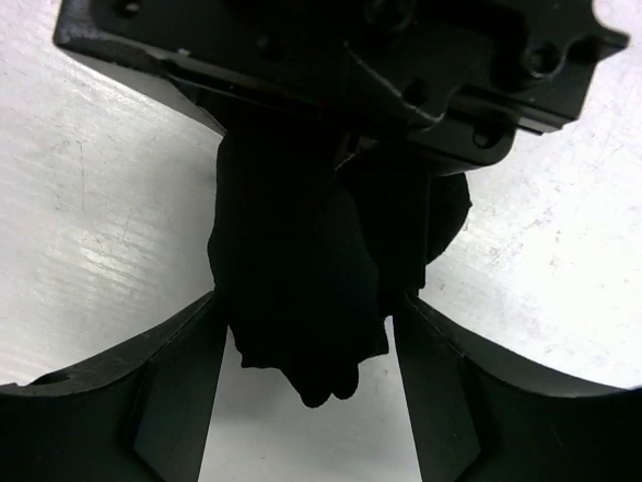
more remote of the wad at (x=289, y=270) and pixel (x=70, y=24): The wad at (x=289, y=270).
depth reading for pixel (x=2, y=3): 133 mm.
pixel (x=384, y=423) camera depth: 185 mm.
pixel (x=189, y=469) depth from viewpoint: 109 mm.
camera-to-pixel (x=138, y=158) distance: 148 mm.
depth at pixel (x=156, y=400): 86 mm.
